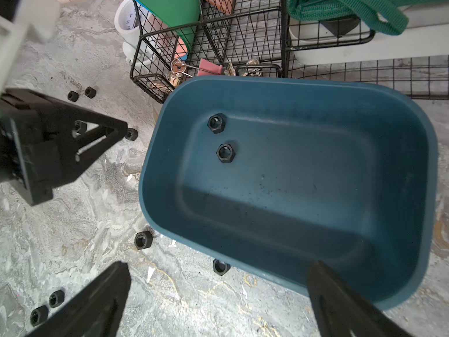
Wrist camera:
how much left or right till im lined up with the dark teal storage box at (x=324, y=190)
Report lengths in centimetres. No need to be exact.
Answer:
11 cm to the right
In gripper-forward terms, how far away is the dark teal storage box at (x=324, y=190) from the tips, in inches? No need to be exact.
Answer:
5 in
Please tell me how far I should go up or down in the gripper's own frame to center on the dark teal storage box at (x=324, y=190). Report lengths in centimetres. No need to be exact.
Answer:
4 cm down
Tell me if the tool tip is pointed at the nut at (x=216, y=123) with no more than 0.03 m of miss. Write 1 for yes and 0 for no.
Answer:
1
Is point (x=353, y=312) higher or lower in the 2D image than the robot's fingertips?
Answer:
lower
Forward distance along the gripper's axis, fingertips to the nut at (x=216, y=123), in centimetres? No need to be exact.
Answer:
20 cm
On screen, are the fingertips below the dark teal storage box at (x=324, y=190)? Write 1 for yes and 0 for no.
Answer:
1
